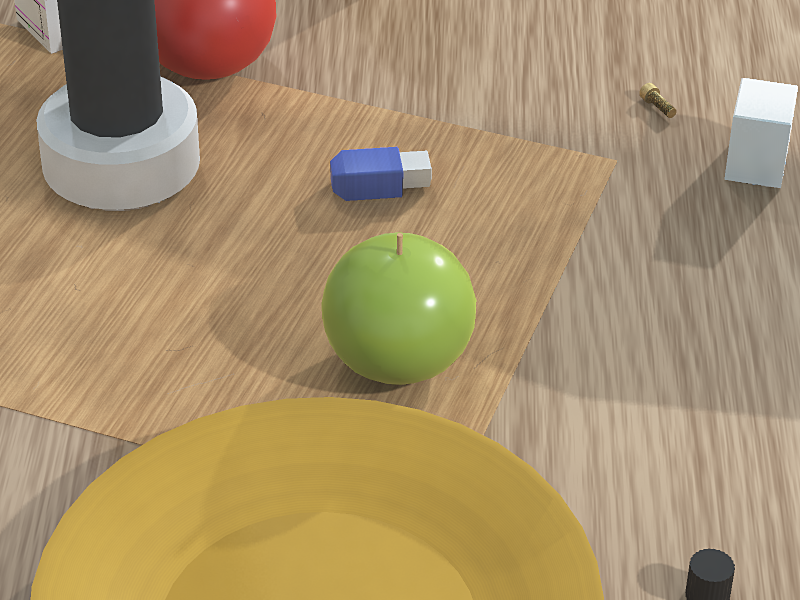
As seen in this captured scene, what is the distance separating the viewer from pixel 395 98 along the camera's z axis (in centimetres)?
108.4

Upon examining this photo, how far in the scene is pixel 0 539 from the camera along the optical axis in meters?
0.84

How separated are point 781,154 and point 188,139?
288 millimetres

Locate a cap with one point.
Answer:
(710, 576)

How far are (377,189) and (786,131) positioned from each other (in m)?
0.20

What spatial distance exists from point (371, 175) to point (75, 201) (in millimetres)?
143

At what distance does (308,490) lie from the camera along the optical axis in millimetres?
855

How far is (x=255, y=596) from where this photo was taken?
0.82 meters

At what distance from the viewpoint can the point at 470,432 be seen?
857 millimetres

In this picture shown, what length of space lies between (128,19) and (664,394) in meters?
0.30

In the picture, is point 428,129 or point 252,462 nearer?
point 252,462

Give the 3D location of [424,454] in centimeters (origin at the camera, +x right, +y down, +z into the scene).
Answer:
(1.0, 6.4, 85.8)

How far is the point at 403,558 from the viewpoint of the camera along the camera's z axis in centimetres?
83.2

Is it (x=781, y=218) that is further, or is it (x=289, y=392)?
(x=781, y=218)

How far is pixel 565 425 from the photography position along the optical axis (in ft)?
2.95

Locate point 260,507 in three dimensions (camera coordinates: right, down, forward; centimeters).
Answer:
(-5.7, 8.5, 85.0)

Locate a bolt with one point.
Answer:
(655,98)

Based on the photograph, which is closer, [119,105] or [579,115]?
[119,105]

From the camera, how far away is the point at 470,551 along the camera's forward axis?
83.1cm
